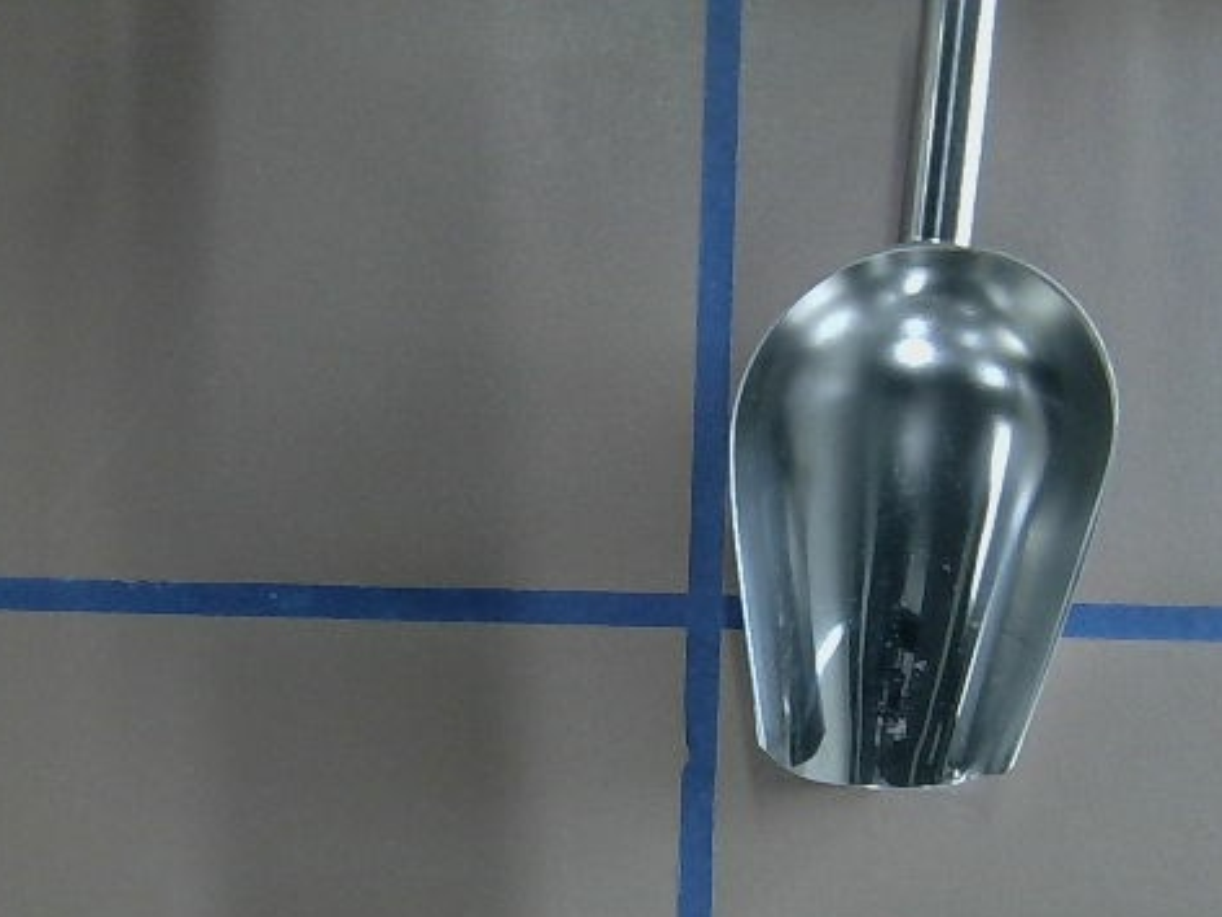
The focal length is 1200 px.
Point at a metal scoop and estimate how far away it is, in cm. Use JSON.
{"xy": [920, 514], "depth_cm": 31.6}
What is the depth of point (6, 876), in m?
0.36
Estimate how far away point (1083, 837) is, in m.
0.35
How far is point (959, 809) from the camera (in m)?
0.35
